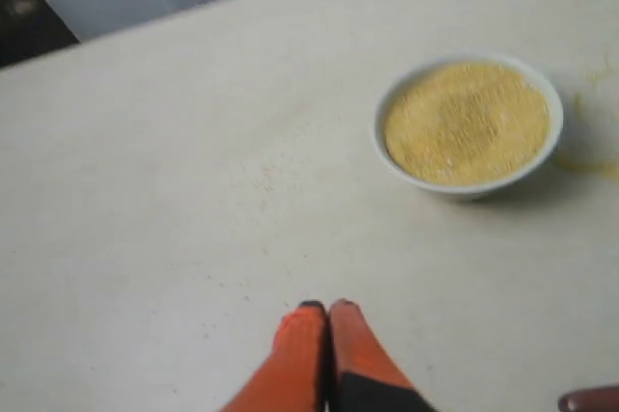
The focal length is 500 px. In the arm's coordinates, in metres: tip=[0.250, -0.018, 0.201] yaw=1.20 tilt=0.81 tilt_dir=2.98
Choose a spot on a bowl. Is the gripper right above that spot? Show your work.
Bowl: at (462, 192)
Going straight down, the gripper lands at: (403, 397)
Gap right in the picture ≈ 0.049 m
Gap up in the picture ≈ 0.119 m
Picture right, in the arm's axes = (cos(yaw), sin(yaw)) = (cos(1.20), sin(1.20)) = (0.362, 0.932)
Picture up, in the arm's axes = (-sin(yaw), cos(yaw)) = (-0.932, 0.362)
Move = gap right * picture right + gap up * picture up = 0.049 * (0.362, 0.932) + 0.119 * (-0.932, 0.362) = (-0.093, 0.089) m
New position = tip + move = (0.250, -0.018) + (-0.093, 0.089) = (0.157, 0.071) m
Distance to move = sqrt((-0.093)^2 + 0.089^2) = 0.129 m
Lined up (within 0.02 m)? 0.129 >= 0.02, so no
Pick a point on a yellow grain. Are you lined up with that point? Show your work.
Yellow grain: at (471, 123)
Going straight down, the gripper lands at: (403, 397)
Gap right in the picture ≈ 0.061 m
Gap up in the picture ≈ 0.176 m
Picture right, in the arm's axes = (cos(yaw), sin(yaw)) = (cos(1.20), sin(1.20)) = (0.362, 0.932)
Picture up, in the arm's axes = (-sin(yaw), cos(yaw)) = (-0.932, 0.362)
Move = gap right * picture right + gap up * picture up = 0.061 * (0.362, 0.932) + 0.176 * (-0.932, 0.362) = (-0.142, 0.121) m
New position = tip + move = (0.250, -0.018) + (-0.142, 0.121) = (0.108, 0.103) m
Distance to move = sqrt((-0.142)^2 + 0.121^2) = 0.187 m
Lined up (within 0.02 m)? 0.187 >= 0.02, so no
